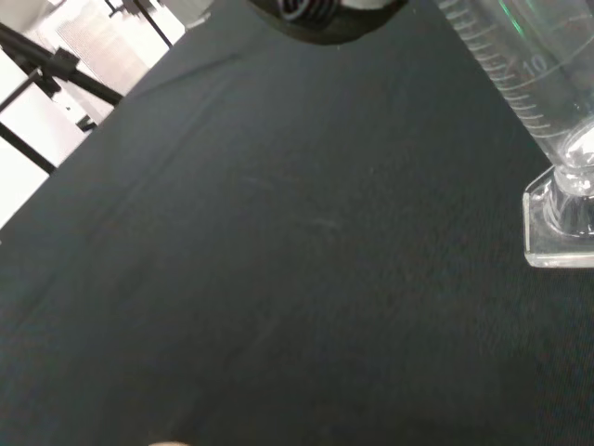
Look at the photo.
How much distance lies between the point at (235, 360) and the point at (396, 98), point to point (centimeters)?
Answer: 18.6 cm
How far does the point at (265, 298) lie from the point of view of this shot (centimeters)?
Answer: 27.7 cm
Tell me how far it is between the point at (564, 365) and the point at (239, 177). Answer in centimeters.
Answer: 25.9 cm
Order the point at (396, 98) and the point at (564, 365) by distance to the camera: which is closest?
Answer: the point at (564, 365)
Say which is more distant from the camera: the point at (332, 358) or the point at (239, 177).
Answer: the point at (239, 177)
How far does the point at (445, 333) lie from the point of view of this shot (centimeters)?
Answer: 20.4 cm
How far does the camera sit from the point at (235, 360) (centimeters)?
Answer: 25.7 cm
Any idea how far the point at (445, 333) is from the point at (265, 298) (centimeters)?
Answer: 10.0 cm
